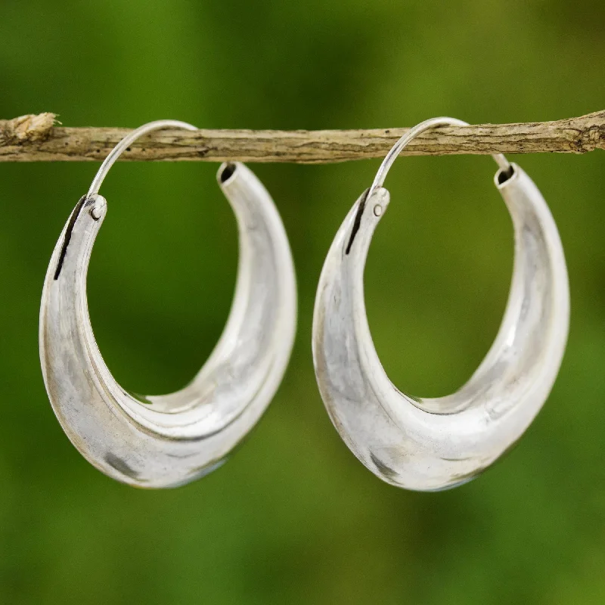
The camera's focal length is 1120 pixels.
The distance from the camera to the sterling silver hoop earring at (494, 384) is 0.139 m.
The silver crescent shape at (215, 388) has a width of 0.032 m.
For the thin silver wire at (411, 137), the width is 0.001 m.
